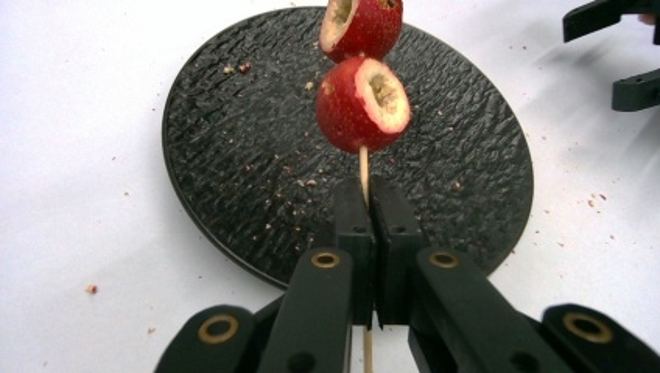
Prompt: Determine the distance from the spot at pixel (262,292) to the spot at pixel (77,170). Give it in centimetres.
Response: 11.5

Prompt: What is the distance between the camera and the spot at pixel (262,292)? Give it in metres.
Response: 0.157

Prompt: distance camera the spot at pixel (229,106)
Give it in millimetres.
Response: 191

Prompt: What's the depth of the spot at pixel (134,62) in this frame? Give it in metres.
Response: 0.214

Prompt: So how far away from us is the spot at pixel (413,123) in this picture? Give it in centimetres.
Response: 21.7

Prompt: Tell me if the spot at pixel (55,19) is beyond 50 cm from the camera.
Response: no

